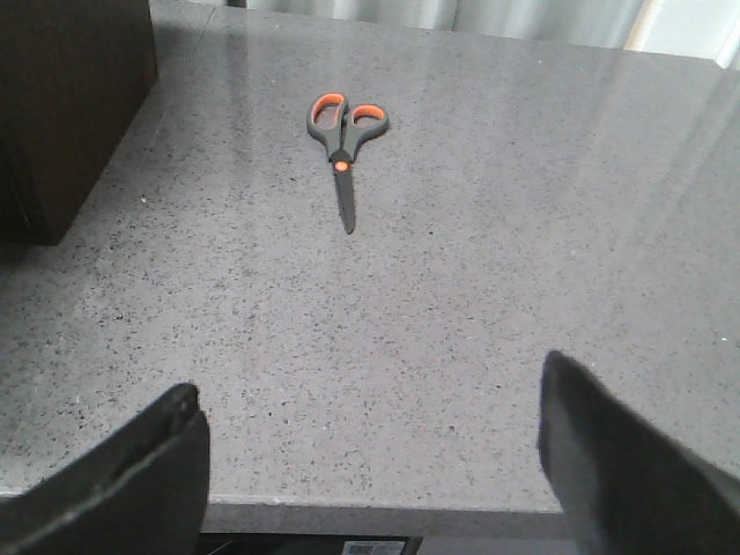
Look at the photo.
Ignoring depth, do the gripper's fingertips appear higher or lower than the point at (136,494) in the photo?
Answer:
Higher
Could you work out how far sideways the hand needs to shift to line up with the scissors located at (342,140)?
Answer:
Left: 0.029m
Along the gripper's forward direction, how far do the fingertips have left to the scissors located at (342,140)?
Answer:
0.439m
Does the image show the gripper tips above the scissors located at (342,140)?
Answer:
No
